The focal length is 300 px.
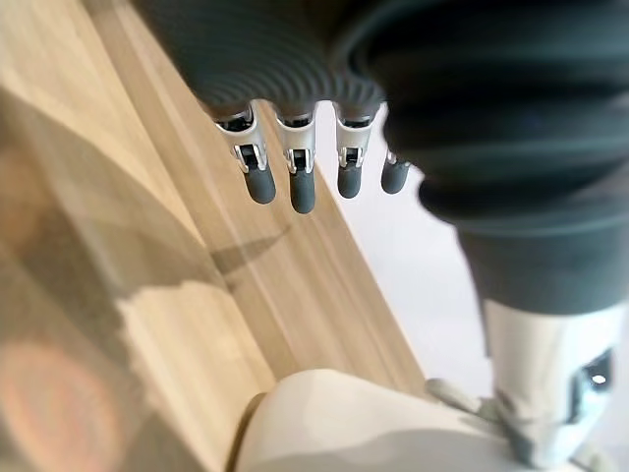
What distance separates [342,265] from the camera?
149mm

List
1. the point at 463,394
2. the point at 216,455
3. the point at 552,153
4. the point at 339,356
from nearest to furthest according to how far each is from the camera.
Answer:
the point at 552,153
the point at 216,455
the point at 463,394
the point at 339,356

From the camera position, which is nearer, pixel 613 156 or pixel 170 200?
pixel 613 156

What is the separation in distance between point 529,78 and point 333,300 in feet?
0.38

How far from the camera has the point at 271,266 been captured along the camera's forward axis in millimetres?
129

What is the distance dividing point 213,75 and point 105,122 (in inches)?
1.41

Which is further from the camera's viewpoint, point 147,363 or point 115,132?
point 115,132

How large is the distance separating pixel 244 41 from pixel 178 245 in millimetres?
56

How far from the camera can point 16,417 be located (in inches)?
1.46

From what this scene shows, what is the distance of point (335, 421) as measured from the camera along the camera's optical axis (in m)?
0.07

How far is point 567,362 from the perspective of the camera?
49 millimetres

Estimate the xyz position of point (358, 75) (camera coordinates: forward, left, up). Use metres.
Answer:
(0.061, -0.007, 0.035)

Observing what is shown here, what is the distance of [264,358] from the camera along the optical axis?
0.349ft

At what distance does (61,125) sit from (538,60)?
0.09 m

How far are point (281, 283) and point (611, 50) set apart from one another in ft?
0.38

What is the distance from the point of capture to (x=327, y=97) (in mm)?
77

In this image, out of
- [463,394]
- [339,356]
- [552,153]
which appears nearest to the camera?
[552,153]

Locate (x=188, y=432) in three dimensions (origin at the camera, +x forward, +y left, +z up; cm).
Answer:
(6.0, 2.8, -3.9)

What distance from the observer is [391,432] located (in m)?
0.07

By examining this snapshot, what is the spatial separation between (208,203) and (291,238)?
0.135 feet

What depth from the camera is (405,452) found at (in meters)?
0.07

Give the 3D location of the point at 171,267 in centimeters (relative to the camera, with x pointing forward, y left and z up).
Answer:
(8.0, 4.1, -0.7)

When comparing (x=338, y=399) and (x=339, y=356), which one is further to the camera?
(x=339, y=356)
